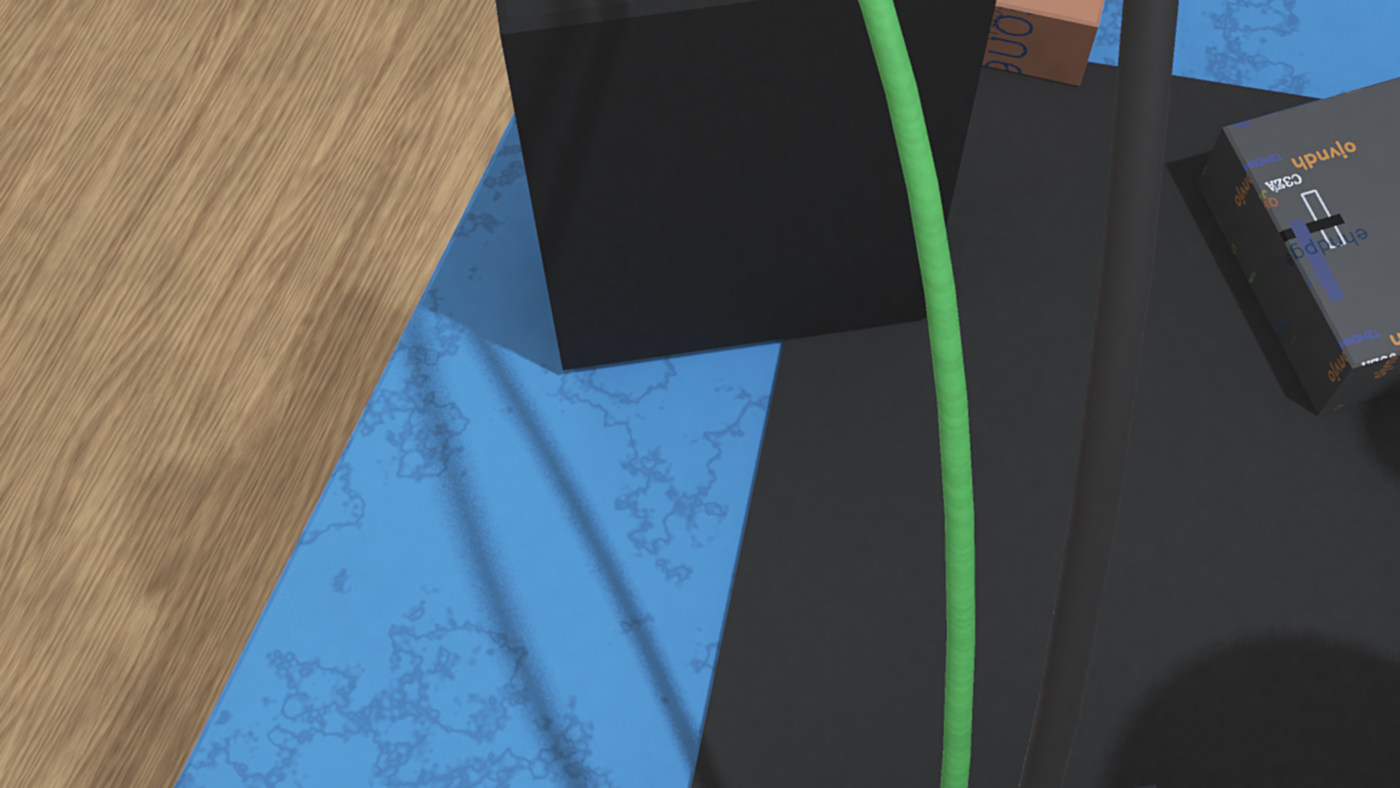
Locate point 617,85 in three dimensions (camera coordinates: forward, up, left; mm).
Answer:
(350, 62, 16)

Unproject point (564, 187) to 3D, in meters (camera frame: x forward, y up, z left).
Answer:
(0.380, 0.045, 0.029)

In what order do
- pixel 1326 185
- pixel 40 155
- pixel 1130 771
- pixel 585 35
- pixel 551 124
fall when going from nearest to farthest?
pixel 585 35 → pixel 551 124 → pixel 1130 771 → pixel 1326 185 → pixel 40 155

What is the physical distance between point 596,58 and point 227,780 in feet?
0.650

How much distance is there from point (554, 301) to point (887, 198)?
3.31 inches

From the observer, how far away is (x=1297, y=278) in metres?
0.441

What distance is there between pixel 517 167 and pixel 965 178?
12.5 centimetres

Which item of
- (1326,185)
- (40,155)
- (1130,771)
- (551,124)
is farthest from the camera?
(40,155)

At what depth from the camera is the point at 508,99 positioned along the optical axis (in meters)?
1.454

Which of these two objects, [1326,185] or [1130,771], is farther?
[1326,185]

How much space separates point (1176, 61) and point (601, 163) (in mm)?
210

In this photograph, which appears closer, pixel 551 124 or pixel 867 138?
pixel 551 124

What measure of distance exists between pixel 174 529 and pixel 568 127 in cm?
101.2

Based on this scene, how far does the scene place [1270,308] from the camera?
0.461m

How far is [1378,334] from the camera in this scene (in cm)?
43.0

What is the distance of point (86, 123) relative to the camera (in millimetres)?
1449

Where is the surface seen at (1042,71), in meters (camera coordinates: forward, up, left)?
(0.495, 0.091, -0.097)

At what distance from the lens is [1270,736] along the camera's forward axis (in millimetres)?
417

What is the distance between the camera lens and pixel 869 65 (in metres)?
0.357

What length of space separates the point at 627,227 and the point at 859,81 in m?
0.068

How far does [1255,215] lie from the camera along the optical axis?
0.454 m

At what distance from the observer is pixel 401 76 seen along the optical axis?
1.465 meters
